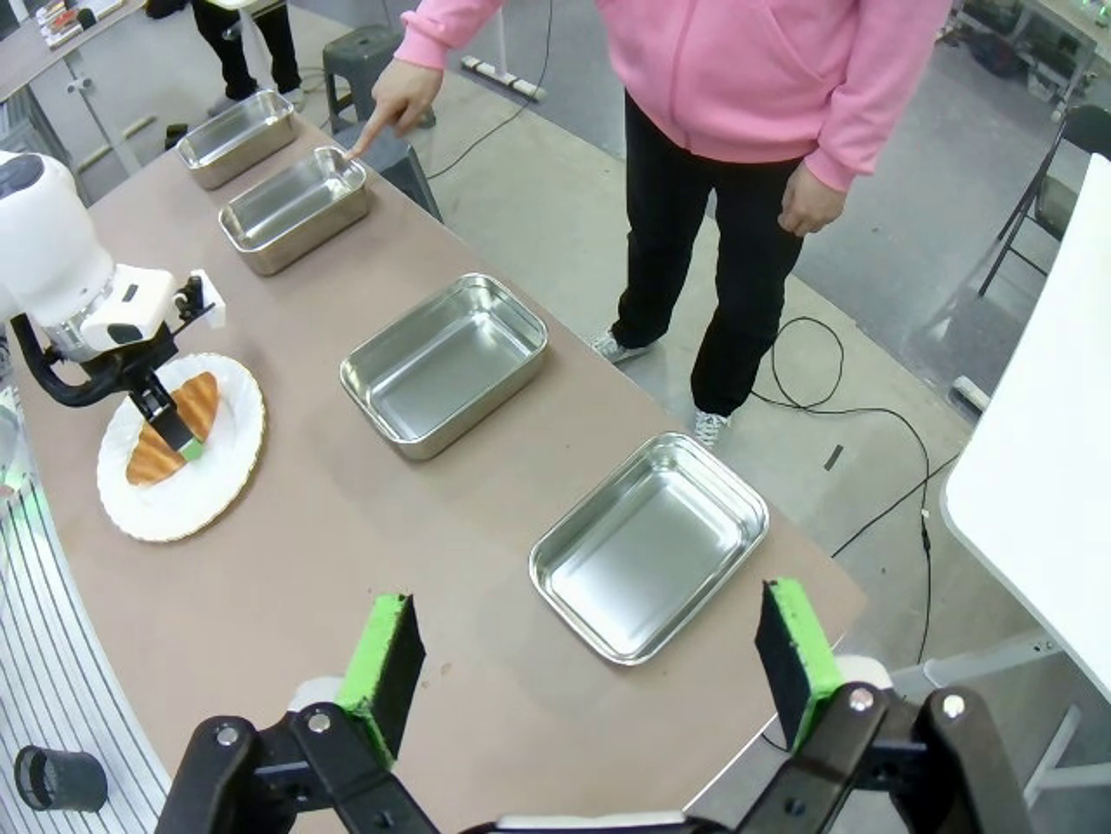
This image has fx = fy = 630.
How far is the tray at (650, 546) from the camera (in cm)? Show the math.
Actual size ~ 13.2 cm
Edge pixels: (594, 490), (705, 600)
Size in the image = sqrt((705 - 594)**2 + (600 - 490)**2) = 156 px
Depth = focal length * actual size / size in the image = 630 * 13.2 / 156 = 53.3 cm
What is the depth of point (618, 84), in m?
2.443
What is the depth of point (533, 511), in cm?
56.7
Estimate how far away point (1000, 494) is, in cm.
56.2
